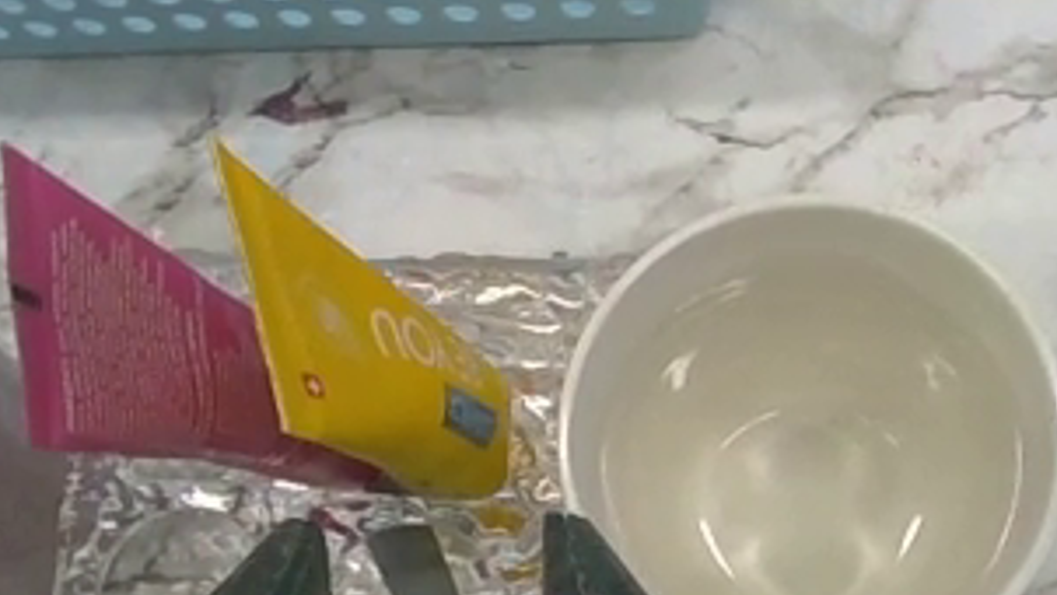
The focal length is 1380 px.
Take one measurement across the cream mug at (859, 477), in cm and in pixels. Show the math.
Physical size ≈ 8.0 cm
Edges: (578, 346), (1041, 562)
Apparent size = √((1041 - 578)² + (562 - 346)²) = 511 px
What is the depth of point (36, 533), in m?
0.310
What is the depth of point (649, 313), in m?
0.239
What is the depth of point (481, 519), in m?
0.331
